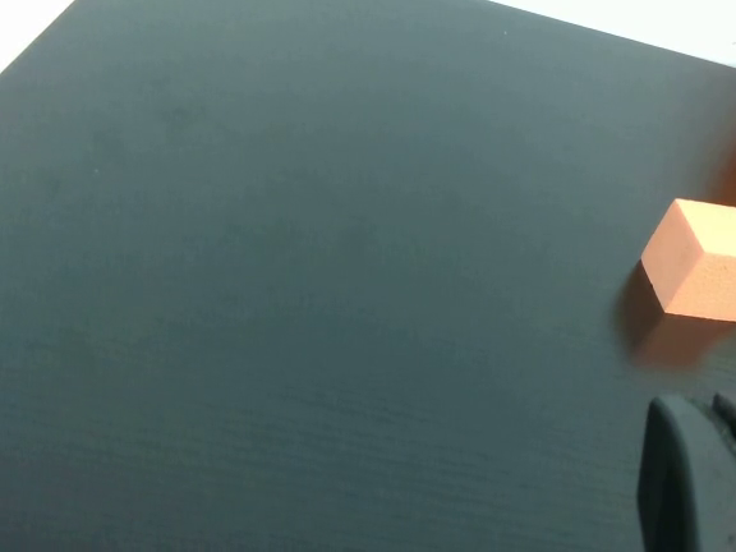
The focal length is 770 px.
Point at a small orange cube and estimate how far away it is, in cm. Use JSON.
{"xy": [705, 254], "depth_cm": 32.7}
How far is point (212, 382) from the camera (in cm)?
26.3
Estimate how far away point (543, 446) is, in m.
0.276
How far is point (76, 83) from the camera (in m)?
0.375
